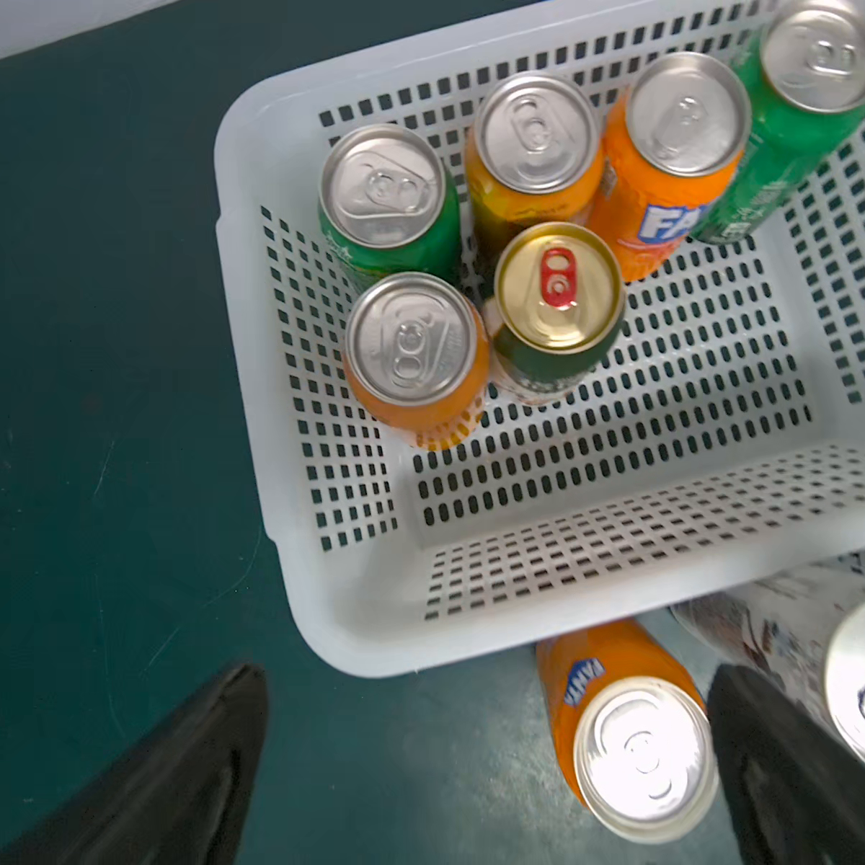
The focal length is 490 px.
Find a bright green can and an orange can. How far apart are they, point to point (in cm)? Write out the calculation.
Bright green can: pixel (387, 202), depth ≈ 20.7 cm
Orange can: pixel (675, 136), depth ≈ 20.6 cm
Difference across the image ≈ 12.5 cm
Depth difference = 20.7 - 20.6 = 0.1 cm
Straight-line distance = √(difference across the image² + depth difference²) = √(12.5² + 0.1²) = 12.5 cm
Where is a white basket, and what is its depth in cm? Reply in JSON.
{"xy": [834, 391], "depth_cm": 29.3}
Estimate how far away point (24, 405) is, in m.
0.324
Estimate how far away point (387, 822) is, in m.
0.285
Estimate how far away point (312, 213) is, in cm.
27.9
